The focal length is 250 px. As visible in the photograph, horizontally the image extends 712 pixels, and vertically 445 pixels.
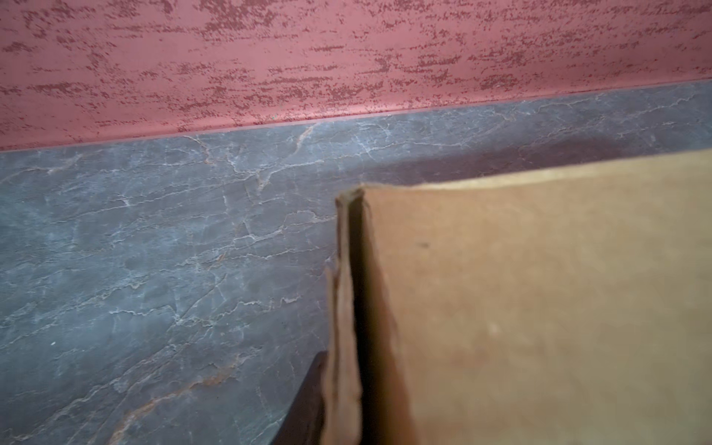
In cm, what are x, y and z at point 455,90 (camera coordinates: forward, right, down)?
(33.6, 13.7, -16.4)

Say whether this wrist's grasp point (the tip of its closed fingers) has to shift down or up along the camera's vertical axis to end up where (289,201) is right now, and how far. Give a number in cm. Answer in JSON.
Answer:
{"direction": "up", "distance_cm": 6.9}

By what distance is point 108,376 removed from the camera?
17.9 cm

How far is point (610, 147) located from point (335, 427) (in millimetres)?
382

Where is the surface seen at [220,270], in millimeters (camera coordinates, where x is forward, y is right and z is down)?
(217, -115, 41)

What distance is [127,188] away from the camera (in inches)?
10.56

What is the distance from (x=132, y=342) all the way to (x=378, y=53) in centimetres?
34.4

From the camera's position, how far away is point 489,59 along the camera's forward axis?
307 millimetres

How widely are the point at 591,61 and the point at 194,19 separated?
1.542 feet

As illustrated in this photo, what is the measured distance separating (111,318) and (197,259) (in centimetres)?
7.2

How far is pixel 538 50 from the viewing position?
30.5cm

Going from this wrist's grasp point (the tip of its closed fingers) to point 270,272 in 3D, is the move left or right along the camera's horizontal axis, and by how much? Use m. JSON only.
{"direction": "left", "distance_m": 0.070}

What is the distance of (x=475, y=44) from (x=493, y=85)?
67mm

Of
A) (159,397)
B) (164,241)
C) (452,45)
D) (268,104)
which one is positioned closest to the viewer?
(159,397)

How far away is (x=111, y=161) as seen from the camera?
11.40 inches

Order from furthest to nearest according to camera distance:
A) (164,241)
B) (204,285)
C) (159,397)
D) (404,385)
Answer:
(164,241)
(204,285)
(159,397)
(404,385)

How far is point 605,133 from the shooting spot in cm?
29.0

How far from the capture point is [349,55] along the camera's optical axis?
0.935ft

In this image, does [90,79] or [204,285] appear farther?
[90,79]

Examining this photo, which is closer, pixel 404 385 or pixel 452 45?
pixel 404 385

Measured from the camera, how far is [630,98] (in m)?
0.321

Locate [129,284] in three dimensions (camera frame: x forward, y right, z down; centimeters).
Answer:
(21.3, -19.1, 5.1)

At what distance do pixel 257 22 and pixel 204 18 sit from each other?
0.050 meters

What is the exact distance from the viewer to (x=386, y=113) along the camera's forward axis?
320 millimetres

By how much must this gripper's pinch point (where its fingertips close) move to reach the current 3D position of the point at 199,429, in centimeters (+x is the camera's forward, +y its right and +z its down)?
(6.7, -9.9, 7.5)

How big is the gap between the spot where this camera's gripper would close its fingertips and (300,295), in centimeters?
11.8

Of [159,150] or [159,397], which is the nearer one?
[159,397]
